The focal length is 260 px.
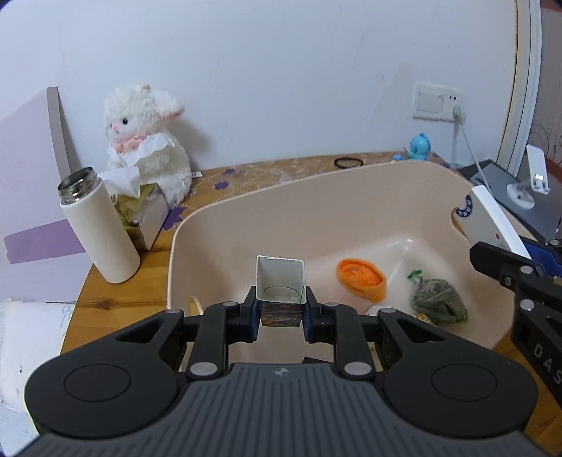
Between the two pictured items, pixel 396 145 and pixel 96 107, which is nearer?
pixel 96 107

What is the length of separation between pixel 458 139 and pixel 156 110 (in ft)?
2.344

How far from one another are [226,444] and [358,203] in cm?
26.9

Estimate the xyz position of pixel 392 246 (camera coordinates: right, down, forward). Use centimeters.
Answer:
(14.5, 2.5, 31.9)

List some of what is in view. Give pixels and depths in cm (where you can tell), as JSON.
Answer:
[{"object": "phone stand", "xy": [527, 186]}, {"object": "green packet", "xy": [439, 302], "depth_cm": 23.2}, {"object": "hair band", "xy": [348, 162]}, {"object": "blue toy", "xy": [420, 146], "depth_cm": 47.6}, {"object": "small open-topped carton", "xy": [280, 285], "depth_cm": 12.3}, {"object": "beige bin", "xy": [316, 197], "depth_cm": 25.7}]

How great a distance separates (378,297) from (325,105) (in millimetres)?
395

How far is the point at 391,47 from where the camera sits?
41.0cm

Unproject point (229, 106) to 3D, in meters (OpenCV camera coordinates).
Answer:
(-0.100, -0.234, 0.463)

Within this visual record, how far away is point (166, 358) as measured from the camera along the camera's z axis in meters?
0.067

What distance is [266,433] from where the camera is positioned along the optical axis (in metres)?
0.039

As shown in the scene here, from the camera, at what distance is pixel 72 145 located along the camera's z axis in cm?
43.0

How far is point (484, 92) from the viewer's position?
0.472m

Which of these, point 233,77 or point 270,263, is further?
point 233,77

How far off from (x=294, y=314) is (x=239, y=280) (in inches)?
6.57

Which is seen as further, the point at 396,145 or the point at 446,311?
the point at 396,145

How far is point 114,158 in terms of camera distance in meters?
0.362

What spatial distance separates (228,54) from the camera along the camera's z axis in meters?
0.395

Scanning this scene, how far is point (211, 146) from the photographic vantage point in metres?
0.509
